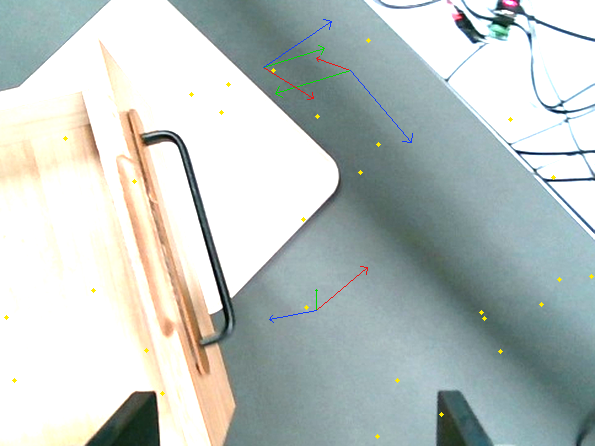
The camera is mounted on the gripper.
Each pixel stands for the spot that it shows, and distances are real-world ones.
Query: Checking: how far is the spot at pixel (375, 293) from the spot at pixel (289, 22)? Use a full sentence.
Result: The 3D distance between the spot at pixel (375, 293) and the spot at pixel (289, 22) comes to 0.379m.
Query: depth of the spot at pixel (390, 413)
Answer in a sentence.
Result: The distance between the camera and the spot at pixel (390, 413) comes out to 0.608m.
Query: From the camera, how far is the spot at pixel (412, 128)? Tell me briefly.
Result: The depth of the spot at pixel (412, 128) is 0.634m.
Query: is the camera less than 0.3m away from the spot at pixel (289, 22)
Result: no
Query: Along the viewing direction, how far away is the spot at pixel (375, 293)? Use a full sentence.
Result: The distance from the camera to the spot at pixel (375, 293) is 0.619m.
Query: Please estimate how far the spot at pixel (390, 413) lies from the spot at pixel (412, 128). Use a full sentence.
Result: A straight line from the spot at pixel (390, 413) to the spot at pixel (412, 128) would be 0.380m long.
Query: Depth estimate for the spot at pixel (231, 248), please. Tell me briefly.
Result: The spot at pixel (231, 248) is at a depth of 0.620m.
